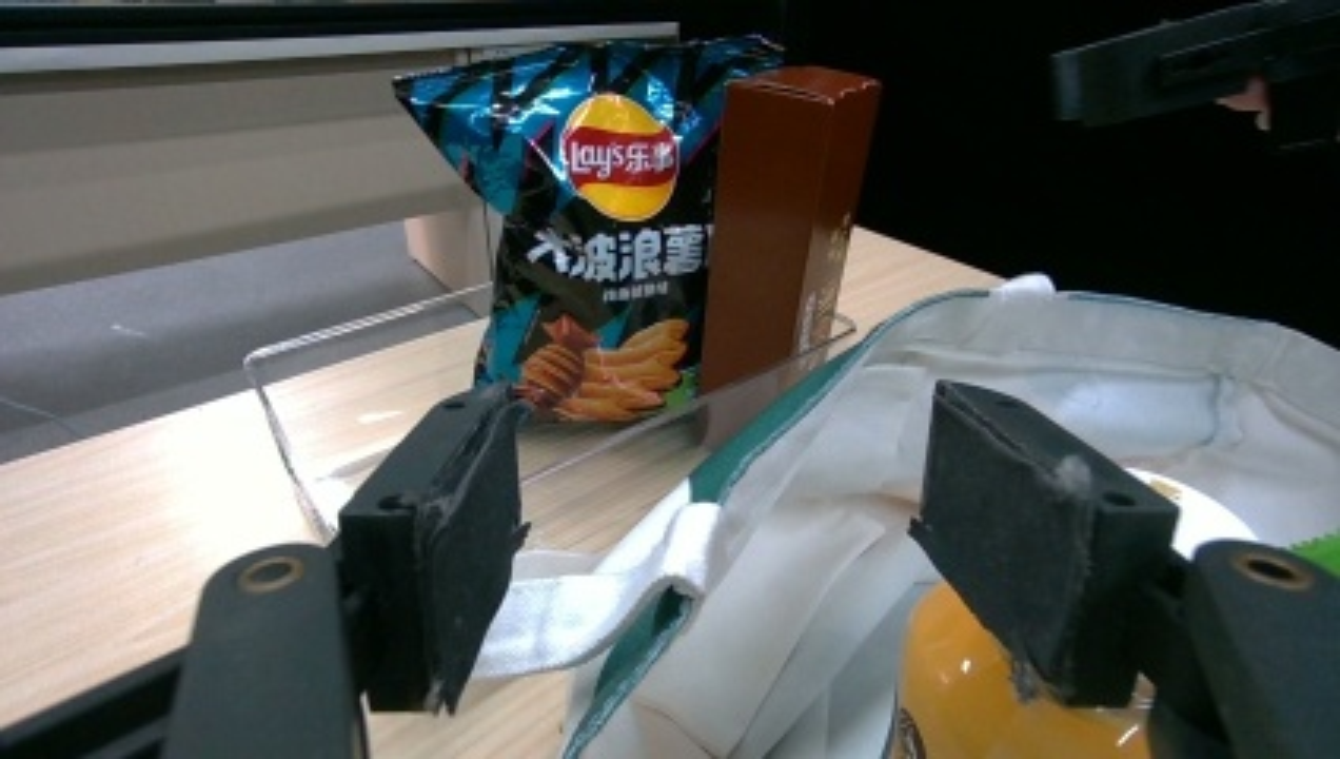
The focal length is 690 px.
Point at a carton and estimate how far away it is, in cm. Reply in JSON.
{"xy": [797, 118], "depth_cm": 26.6}
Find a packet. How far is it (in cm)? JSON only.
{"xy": [573, 128], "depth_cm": 29.4}
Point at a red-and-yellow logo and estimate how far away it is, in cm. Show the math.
Position in the image: (621, 150)
Edge pixels: (572, 118), (668, 200)
Size in pixels = √((668 − 572)² + (200 − 118)²) = 126 px
Actual size ≈ 5.5 cm
Distance = focal length × actual size / size in pixels = 690 × 5.5 / 126 = 30.1 cm
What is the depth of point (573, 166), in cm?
29.4
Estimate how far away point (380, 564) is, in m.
0.068
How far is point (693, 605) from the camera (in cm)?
13.5
